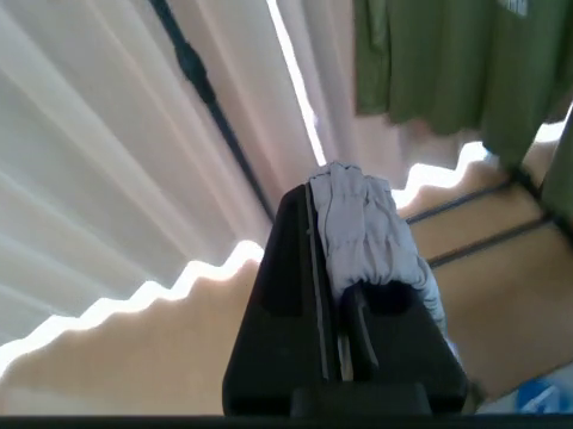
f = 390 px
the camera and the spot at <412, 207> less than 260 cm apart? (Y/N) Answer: Y.
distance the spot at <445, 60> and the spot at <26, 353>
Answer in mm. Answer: Roughly 1592 mm.
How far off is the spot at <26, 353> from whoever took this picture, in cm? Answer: 139.0 cm, roughly.
